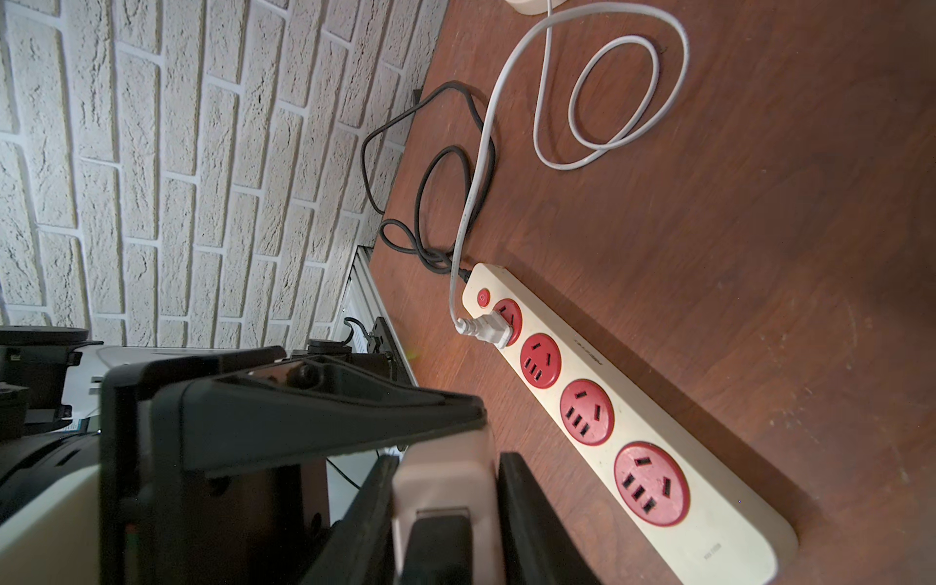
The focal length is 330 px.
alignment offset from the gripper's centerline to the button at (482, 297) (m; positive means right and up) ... 0.03, -0.05
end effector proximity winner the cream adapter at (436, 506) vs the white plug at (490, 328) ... cream adapter
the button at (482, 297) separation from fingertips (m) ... 0.21
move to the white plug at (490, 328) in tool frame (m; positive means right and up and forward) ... 0.03, -0.06, 0.16
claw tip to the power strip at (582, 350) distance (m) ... 0.15
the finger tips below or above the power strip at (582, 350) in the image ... below
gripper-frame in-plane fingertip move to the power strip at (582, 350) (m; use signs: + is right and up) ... 0.09, -0.05
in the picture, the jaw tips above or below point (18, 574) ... above
